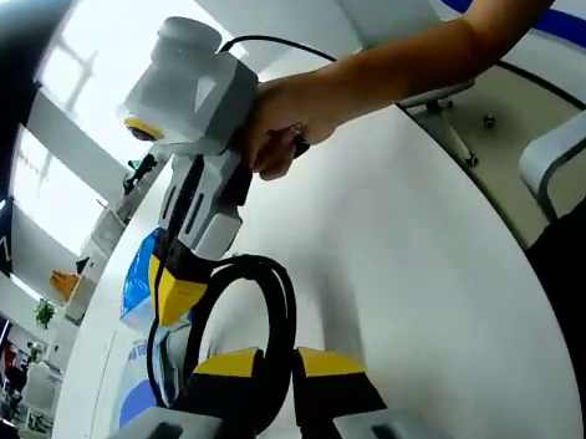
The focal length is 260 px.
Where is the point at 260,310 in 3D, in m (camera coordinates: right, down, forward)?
(-0.025, 0.072, 0.199)

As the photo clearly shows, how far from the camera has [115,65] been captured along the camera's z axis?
5.693 feet

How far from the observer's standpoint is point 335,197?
0.231 metres

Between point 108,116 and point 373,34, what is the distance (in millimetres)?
2534

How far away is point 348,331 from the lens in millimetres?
143

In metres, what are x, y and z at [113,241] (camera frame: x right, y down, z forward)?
(-1.880, 0.227, 2.291)

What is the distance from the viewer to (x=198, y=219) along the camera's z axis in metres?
0.149

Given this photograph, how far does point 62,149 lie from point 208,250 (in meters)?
3.494

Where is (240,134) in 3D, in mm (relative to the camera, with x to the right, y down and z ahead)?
(-33, -54, 158)

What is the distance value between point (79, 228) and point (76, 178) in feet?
3.194

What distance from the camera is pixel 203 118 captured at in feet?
0.436

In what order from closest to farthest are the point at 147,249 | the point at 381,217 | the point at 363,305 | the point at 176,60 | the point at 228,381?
the point at 228,381
the point at 176,60
the point at 363,305
the point at 381,217
the point at 147,249

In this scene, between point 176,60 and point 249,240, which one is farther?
point 249,240

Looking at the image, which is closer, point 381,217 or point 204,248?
point 204,248

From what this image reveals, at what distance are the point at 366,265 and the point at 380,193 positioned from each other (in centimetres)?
6.3

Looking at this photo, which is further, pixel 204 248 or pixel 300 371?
pixel 204 248

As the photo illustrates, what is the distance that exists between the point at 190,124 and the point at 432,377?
0.591 feet

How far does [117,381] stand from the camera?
280mm

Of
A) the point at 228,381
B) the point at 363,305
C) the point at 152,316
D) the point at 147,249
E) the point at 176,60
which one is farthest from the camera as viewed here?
the point at 147,249

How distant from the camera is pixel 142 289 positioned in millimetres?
242

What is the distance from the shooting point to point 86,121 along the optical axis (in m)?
2.053

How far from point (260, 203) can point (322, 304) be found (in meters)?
0.177

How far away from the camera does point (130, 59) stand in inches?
68.00
